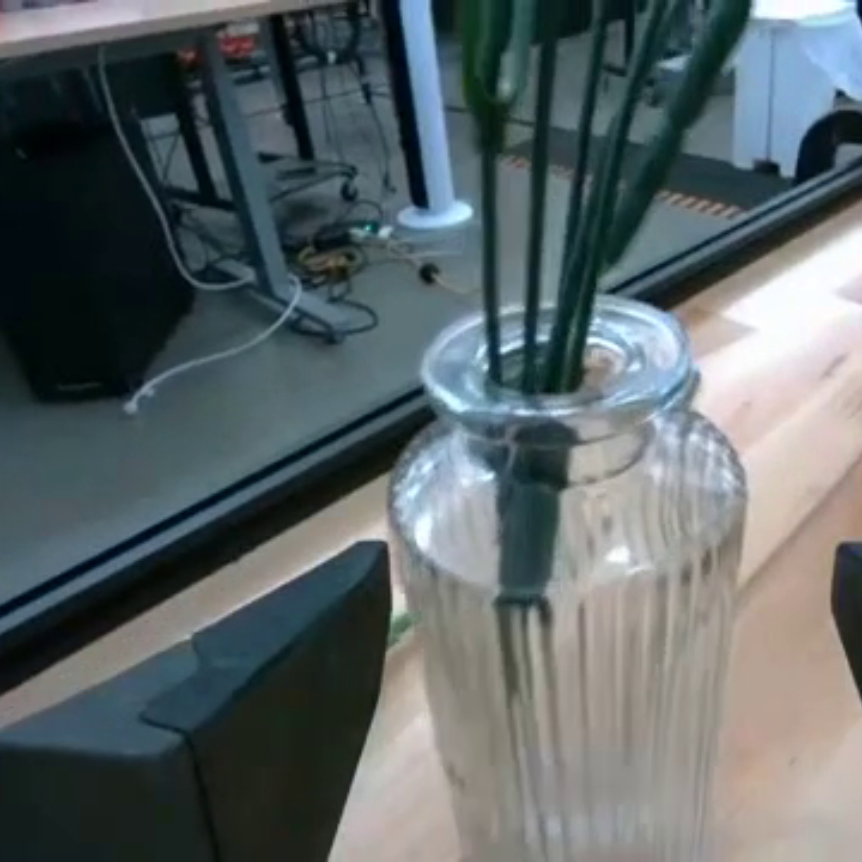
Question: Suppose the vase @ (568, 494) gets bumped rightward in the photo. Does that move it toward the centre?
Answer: no

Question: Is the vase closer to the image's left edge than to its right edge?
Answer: no

